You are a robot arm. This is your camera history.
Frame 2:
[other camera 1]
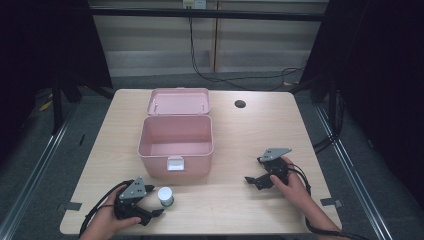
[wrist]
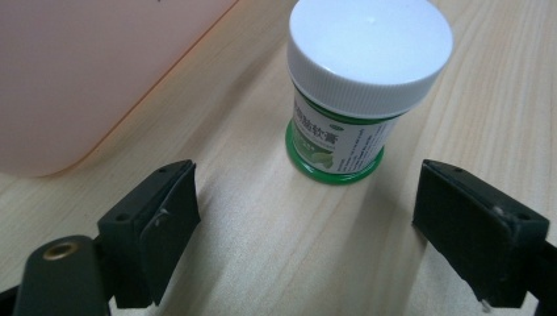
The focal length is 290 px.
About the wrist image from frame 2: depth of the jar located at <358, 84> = 6.3 centimeters
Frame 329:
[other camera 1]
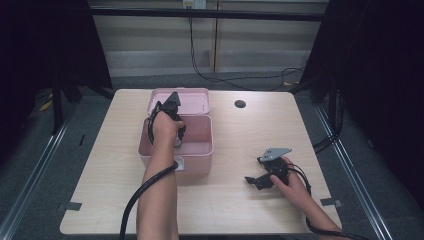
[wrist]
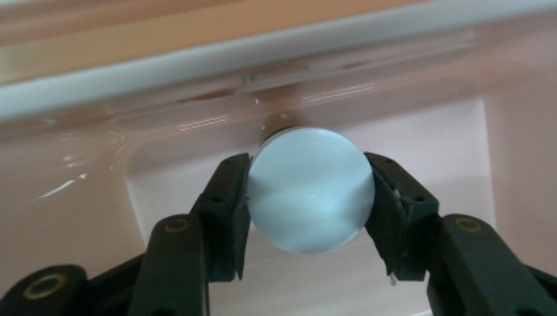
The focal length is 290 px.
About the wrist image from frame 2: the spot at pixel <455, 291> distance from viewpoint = 9.5 centimeters
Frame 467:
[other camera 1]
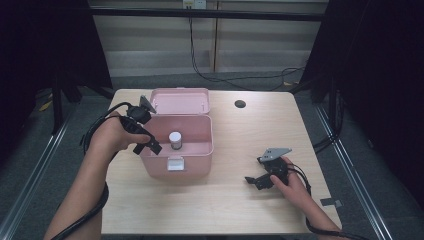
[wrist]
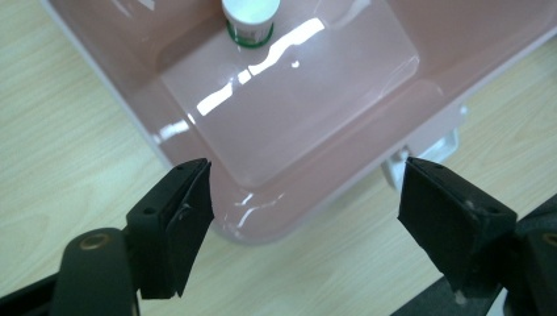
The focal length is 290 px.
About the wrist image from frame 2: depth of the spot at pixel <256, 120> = 12.5 centimeters
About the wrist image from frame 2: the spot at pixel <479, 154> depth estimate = 12.0 centimeters
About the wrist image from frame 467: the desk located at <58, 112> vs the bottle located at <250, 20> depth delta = 4.0 centimeters
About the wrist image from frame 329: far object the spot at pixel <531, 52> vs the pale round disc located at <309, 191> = the spot at pixel <531, 52>
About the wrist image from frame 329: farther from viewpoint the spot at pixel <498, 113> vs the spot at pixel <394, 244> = the spot at pixel <498, 113>
